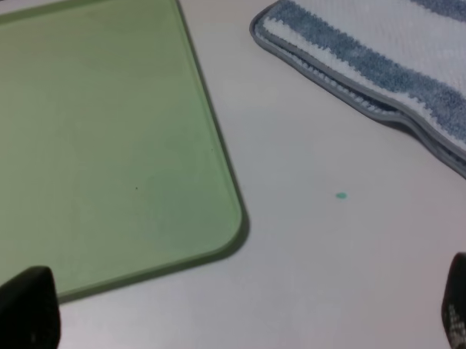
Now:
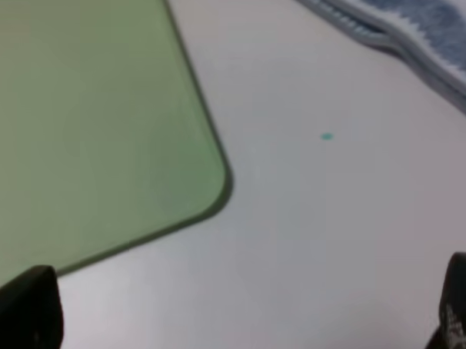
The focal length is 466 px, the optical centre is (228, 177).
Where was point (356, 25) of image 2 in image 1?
[368, 105]
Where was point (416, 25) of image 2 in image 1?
[423, 104]
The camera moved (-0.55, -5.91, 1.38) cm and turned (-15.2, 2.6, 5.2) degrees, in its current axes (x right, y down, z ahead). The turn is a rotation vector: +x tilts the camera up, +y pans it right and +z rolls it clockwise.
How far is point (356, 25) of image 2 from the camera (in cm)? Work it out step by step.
Same point in image 1: (368, 105)
Lens distortion: small
Corrected for the turn = (368, 105) rotated by (15.2, -2.6, -5.2) degrees = (342, -41)
Shift in y = -41 - 25 = -66 px
Pixels from centre = -41 - 177 = -218 px
Depth = (focal length × move down - pixels from centre × move ahead) / shift = (466 × (-5.91) - (-218) × 1.38) / (-66) = (-2754.06 - (-300.84)) / (-66) = -2453.22 / (-66) = 37.2 cm
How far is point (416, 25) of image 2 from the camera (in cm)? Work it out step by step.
Same point in image 1: (423, 104)
Lens distortion: small
Corrected for the turn = (423, 104) rotated by (15.2, -2.6, -5.2) degrees = (400, -47)
Shift in y = -47 - 25 = -72 px
Pixels from centre = -47 - 177 = -224 px
Depth = (focal length × move down - pixels from centre × move ahead) / shift = (466 × (-5.91) - (-224) × 1.38) / (-72) = (-2754.06 - (-309.12)) / (-72) = -2444.94 / (-72) = 34.0 cm
